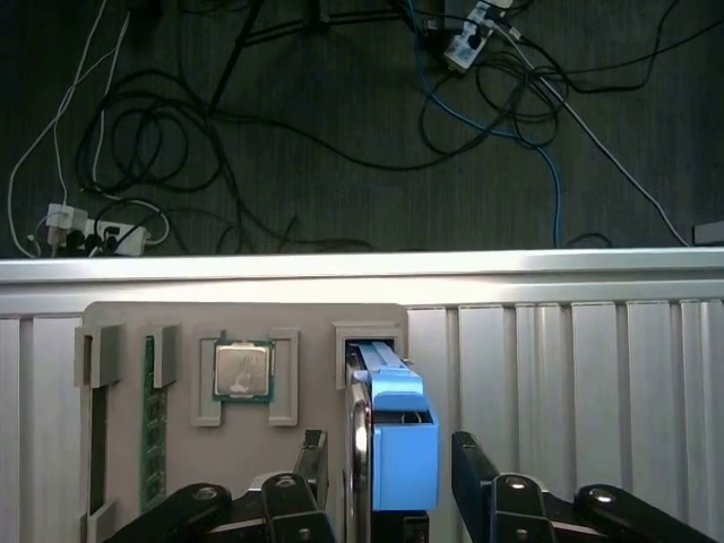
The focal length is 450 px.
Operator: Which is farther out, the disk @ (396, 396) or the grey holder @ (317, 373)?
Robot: grey holder
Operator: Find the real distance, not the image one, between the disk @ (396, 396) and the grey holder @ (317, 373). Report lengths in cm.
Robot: 15.5
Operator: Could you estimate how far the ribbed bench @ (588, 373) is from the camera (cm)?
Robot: 30.4
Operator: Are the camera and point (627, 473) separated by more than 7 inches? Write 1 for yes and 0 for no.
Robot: 1
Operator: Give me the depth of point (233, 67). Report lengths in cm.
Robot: 112.4
